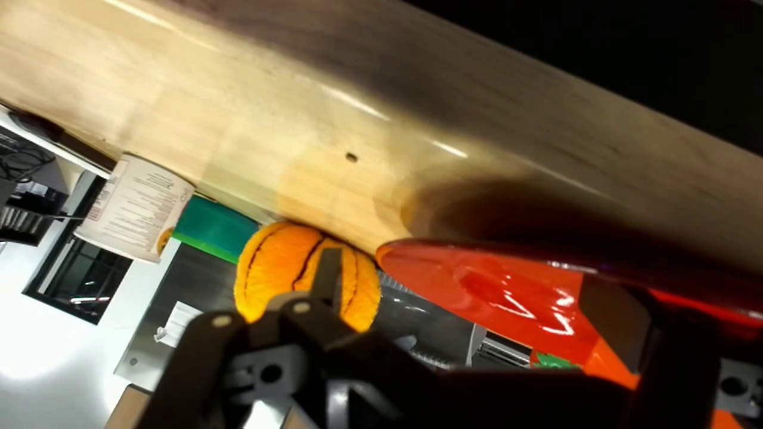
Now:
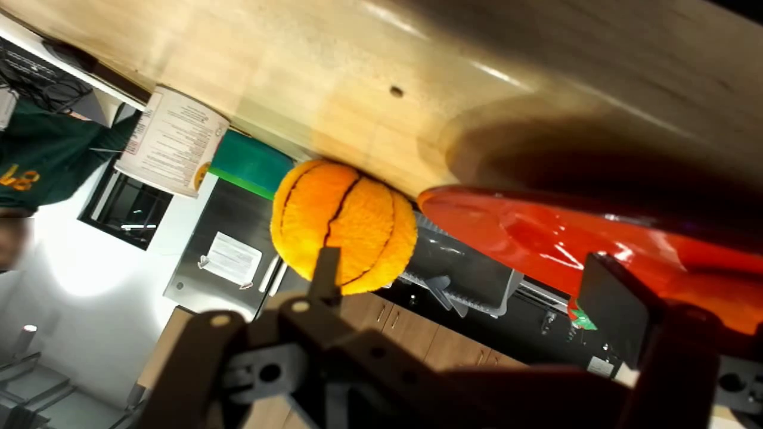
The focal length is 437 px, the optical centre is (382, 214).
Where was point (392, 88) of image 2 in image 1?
[347, 154]
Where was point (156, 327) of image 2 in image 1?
[104, 411]
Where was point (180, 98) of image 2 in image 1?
[147, 165]
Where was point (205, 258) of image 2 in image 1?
[163, 330]
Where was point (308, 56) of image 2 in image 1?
[272, 127]
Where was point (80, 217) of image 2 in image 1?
[25, 291]
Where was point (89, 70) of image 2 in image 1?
[55, 140]
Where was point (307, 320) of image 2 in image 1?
on the gripper
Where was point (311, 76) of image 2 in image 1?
[275, 144]
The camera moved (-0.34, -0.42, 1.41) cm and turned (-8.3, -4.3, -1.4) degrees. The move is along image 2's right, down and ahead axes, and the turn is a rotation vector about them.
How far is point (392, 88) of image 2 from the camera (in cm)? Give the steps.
In image 1: (347, 154)
Lens distortion: small
Corrected for the turn = (347, 154) rotated by (8.3, 4.3, 1.4) degrees = (382, 88)
Parallax in x = 382 - 392 = -10 px
Pixels from centre = 382 - 382 = 0 px
Depth = (focal length * move right - pixels from centre * move ahead) / parallax = (437 * (-0.34) - 0 * 1.41) / (-10) = (-148.58 - 0) / (-10) = -148.58 / (-10) = 14.9 cm
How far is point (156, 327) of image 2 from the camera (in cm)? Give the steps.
In image 1: (104, 411)
Lens distortion: small
Corrected for the turn = (104, 411) rotated by (8.3, 4.3, 1.4) degrees = (157, 327)
Parallax in x = 157 - 156 = 1 px, too small to triangulate
Depth ~ 373.5 cm
